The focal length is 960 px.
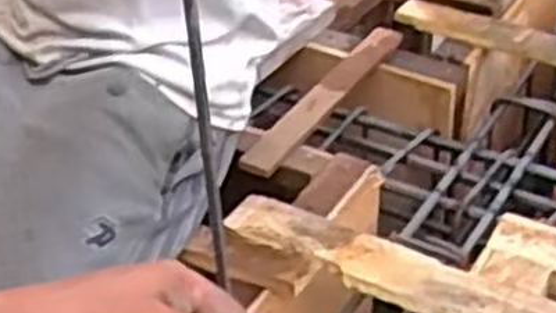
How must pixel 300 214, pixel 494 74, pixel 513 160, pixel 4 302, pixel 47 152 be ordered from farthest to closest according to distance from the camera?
1. pixel 494 74
2. pixel 513 160
3. pixel 300 214
4. pixel 47 152
5. pixel 4 302

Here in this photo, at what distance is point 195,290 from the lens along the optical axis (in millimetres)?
458

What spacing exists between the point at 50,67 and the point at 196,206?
0.201 m

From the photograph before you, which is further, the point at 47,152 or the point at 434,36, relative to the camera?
the point at 434,36

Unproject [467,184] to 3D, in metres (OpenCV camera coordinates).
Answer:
(0.225, 0.033, 1.140)

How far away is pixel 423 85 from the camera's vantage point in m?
1.220

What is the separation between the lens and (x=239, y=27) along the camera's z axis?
3.216ft

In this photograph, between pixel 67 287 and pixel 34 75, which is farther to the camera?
pixel 34 75

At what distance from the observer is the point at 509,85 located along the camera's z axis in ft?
4.268

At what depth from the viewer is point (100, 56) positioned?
0.950m

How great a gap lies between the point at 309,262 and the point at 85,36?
1.027ft

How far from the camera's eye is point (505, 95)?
130.0cm

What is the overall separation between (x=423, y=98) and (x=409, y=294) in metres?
0.385

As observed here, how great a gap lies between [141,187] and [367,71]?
436 millimetres

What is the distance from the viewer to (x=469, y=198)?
1.110 meters

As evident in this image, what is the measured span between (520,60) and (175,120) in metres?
0.573

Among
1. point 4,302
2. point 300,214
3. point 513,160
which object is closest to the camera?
point 4,302

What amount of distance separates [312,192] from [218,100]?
6.20 inches

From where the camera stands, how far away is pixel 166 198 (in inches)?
36.05

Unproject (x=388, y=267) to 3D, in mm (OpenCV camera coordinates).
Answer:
(106, 107, 922)

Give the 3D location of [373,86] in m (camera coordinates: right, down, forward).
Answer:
(0.123, -0.090, 1.245)

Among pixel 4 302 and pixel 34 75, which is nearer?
pixel 4 302

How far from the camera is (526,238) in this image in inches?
38.44
